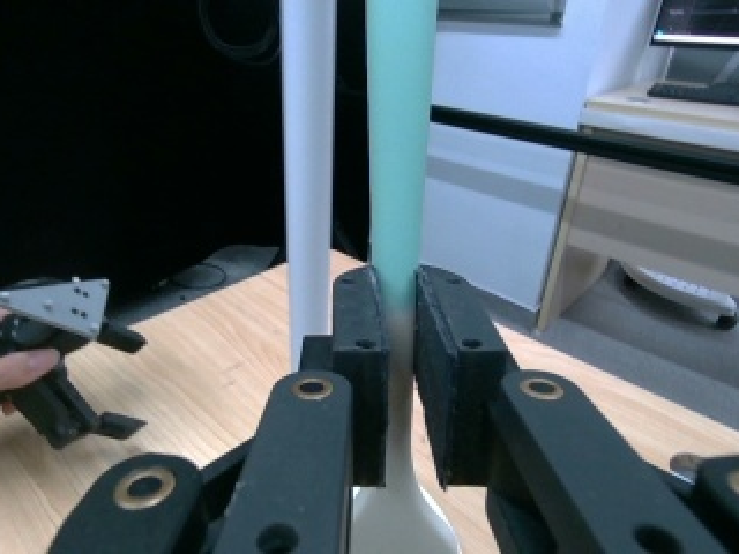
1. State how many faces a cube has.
A cube has six faces.
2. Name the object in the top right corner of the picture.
It is a computer monitor.
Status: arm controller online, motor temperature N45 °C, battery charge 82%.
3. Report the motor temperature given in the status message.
N45 °C
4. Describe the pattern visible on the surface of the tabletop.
light wood grain
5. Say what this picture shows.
A black gripper holds an upright teal and white object over a wooden table, with another gripper at the left and office furniture in the background.
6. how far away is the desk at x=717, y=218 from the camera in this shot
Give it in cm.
about 127.5 cm
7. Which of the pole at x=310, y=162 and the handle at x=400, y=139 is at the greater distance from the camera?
the pole
